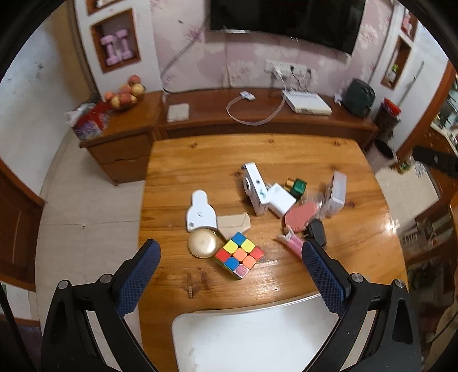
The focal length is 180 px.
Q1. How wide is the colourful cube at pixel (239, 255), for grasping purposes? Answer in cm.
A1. 5.4 cm

